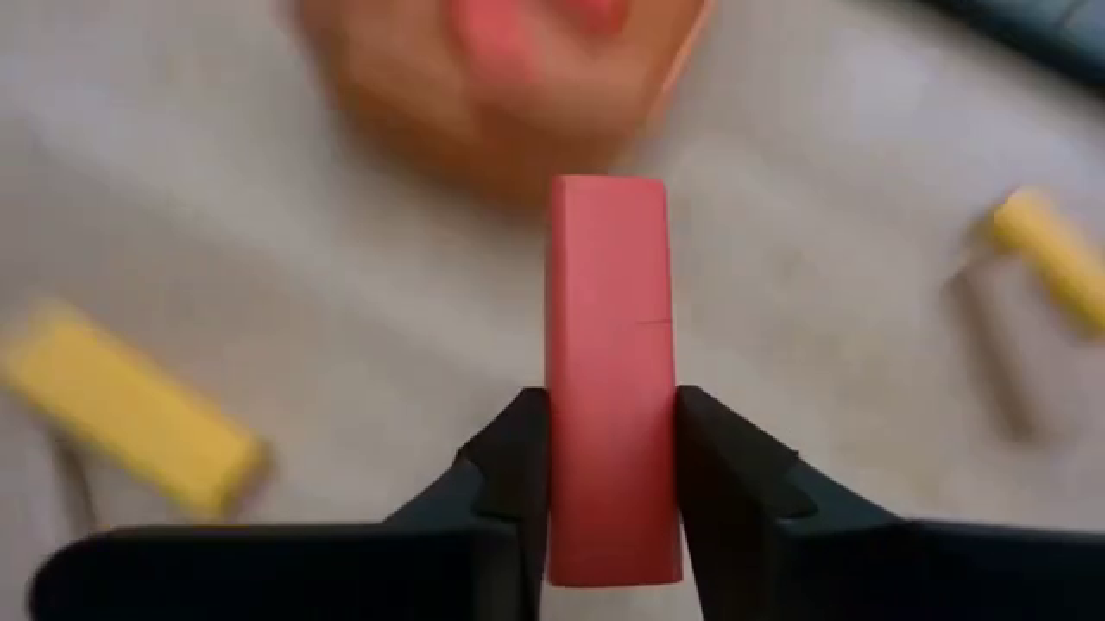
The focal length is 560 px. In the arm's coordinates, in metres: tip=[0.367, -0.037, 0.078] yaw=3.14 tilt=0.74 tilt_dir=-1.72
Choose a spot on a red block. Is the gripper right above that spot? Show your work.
Red block: pixel (610, 345)
Where the gripper would land: (612, 408)
Error right in the picture ≈ -0.004 m
Error up in the picture ≈ 0.008 m
Picture right, in the arm's axes = (cos(yaw), sin(yaw)) = (cos(3.14), sin(3.14)) = (-1.000, 0.002)
Picture up, in the arm's axes = (-sin(yaw), cos(yaw)) = (-0.002, -1.000)
Move = error right × picture right + error up × picture up = -0.004 × (-1.000, 0.002) + 0.008 × (-0.002, -1.000) = (0.004, -0.008) m
Goal = tip + move = (0.367, -0.037) + (0.004, -0.008) = (0.371, -0.045) m
Length of the move = √(0.004² + (-0.008)²) = 0.009 m
Lined up (within 0.02 m)? 0.009 < 0.02, so yes
